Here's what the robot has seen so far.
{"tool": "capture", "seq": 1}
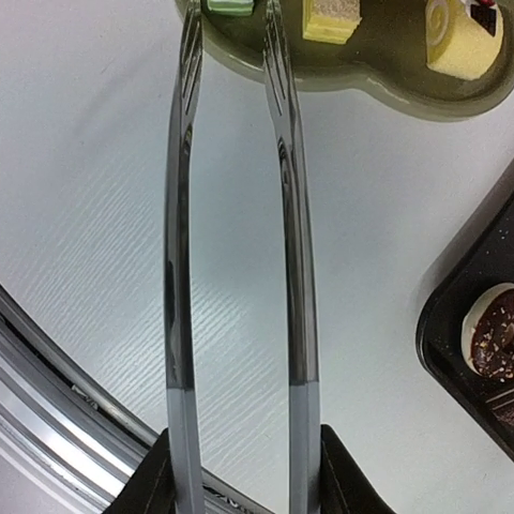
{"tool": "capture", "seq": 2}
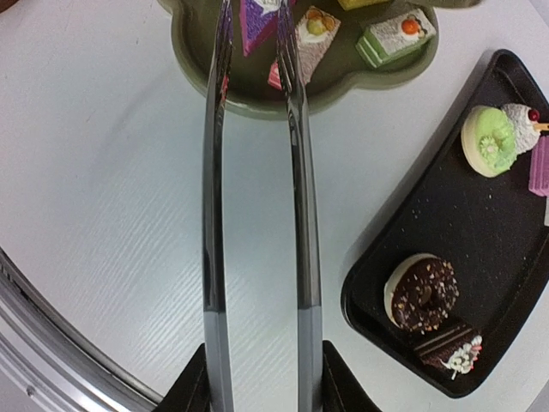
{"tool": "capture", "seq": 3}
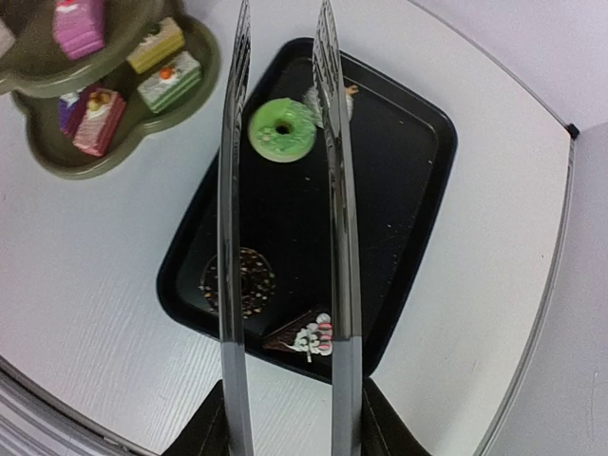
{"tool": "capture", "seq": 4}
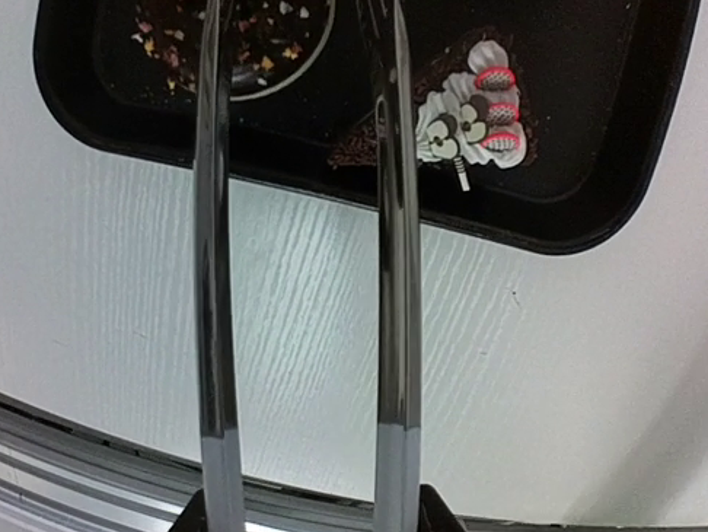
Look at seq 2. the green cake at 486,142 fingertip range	24.8 cm
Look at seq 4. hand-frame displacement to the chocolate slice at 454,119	4.3 cm to the right, 6.2 cm up, 8.7 cm forward
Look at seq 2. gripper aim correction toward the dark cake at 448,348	16.9 cm to the right, 12.7 cm down
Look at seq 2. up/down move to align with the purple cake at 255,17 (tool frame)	12.9 cm up
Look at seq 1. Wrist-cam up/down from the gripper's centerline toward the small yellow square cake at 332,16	up
